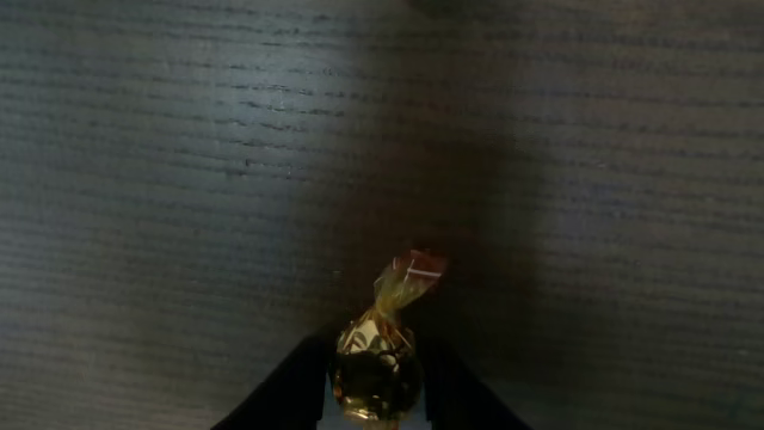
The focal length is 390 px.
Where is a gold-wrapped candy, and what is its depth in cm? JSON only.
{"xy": [377, 369], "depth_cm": 8.1}
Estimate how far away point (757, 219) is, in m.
0.09
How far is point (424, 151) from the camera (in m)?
0.09
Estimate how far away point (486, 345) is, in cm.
9.7
